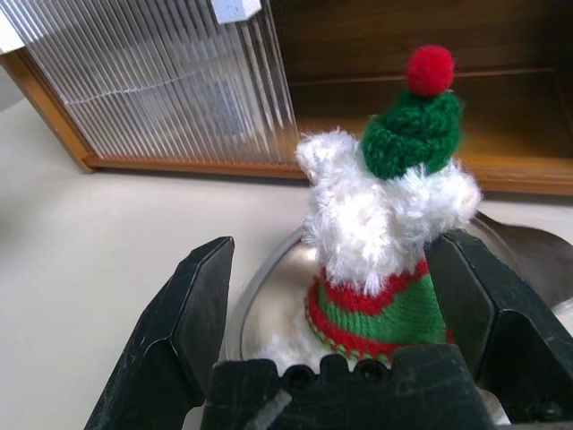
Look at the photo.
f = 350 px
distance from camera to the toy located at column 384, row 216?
about 12.7 cm
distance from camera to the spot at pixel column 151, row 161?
about 33.8 cm
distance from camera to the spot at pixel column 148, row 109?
about 30.1 cm
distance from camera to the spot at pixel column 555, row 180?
about 20.8 cm
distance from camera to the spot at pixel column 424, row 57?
about 10.4 cm
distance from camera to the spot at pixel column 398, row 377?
about 6.1 cm
